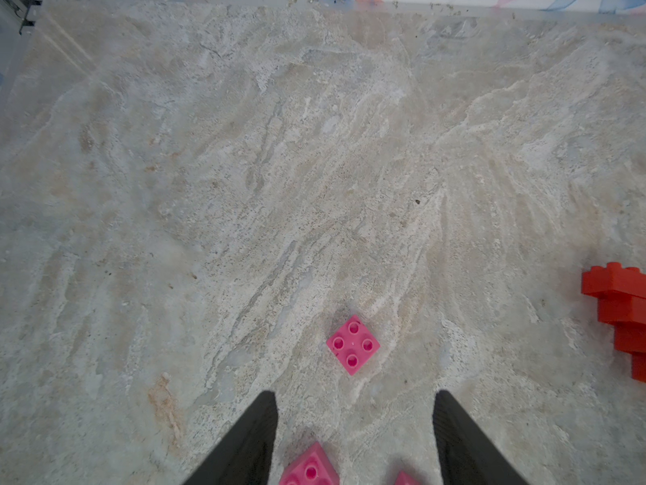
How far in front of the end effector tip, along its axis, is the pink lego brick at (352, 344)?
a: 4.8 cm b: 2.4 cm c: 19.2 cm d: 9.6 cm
d
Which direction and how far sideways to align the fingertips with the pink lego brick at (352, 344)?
0.3 cm left
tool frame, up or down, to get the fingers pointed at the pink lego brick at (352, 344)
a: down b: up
a
